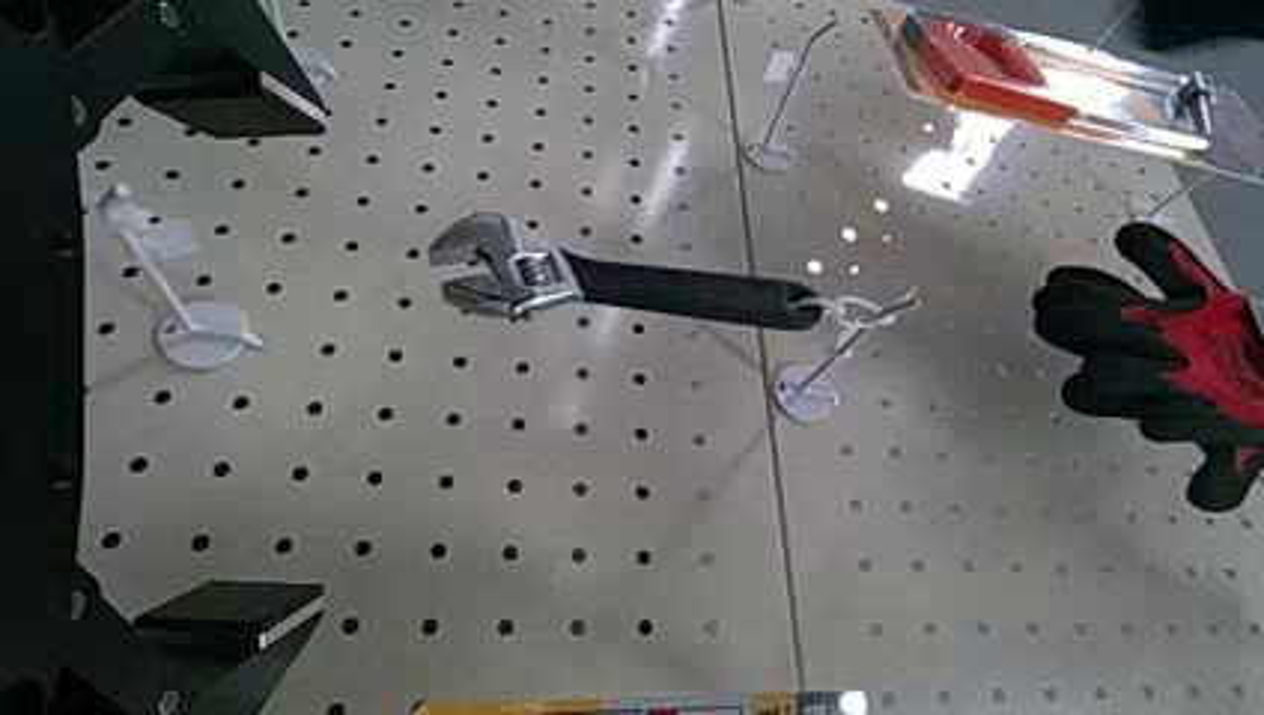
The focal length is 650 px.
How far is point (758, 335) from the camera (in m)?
0.35
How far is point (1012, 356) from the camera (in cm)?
39.4
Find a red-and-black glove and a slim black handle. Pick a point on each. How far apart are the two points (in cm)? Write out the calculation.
Red-and-black glove: pixel (1170, 376), depth ≈ 30.1 cm
Slim black handle: pixel (690, 293), depth ≈ 23.9 cm
Difference in the image plane ≈ 23.4 cm
Depth difference = 30.1 - 23.9 = 6.2 cm
Total distance = √(difference in the image plane² + depth difference²) = √(23.4² + 6.2²) = 24.2 cm
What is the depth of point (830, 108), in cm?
46.3
